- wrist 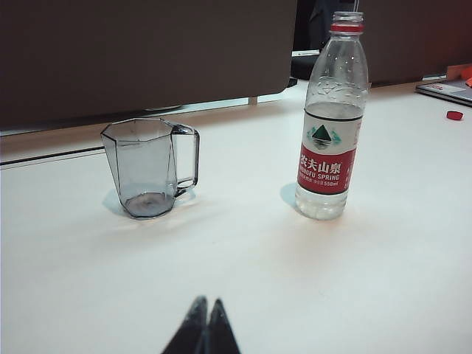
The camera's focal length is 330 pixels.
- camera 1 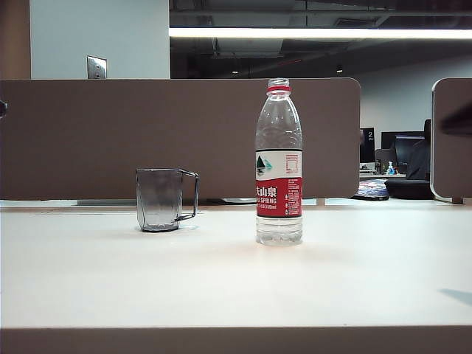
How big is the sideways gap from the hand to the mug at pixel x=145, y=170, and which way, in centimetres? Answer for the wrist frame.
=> left 10.2 cm
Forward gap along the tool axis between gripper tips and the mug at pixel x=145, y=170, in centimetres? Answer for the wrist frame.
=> ~26.7 cm
